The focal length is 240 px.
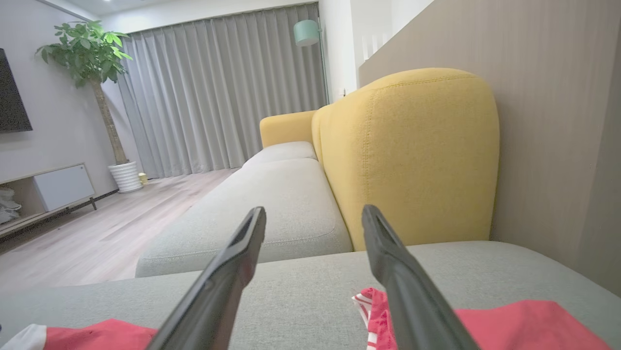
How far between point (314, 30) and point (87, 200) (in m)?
3.110

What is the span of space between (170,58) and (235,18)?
1.082 metres

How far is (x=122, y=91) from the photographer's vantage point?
3.374 meters

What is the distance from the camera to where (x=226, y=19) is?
3.243m

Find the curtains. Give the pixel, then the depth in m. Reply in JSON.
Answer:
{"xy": [218, 93], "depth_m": 3.504}

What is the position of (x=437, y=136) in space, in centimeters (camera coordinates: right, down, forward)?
(24.5, -11.2, 46.1)

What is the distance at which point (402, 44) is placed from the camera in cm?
92.9

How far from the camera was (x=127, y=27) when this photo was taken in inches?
122.35

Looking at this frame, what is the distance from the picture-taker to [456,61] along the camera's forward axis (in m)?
0.624

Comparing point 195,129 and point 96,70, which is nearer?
point 96,70

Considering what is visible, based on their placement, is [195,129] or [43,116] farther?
[195,129]

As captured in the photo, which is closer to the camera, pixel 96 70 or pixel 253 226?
pixel 253 226

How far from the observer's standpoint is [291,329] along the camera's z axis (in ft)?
0.885

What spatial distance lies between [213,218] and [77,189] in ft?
8.098

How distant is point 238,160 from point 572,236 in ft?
12.505

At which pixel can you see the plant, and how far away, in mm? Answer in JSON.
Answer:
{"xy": [85, 46], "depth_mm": 2504}

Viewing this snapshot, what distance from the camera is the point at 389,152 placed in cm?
47.3

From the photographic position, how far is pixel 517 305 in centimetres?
23.6

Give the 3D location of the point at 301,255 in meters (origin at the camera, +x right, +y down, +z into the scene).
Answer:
(-0.023, 0.148, 0.575)

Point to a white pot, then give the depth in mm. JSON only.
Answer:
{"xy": [124, 176], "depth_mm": 3025}
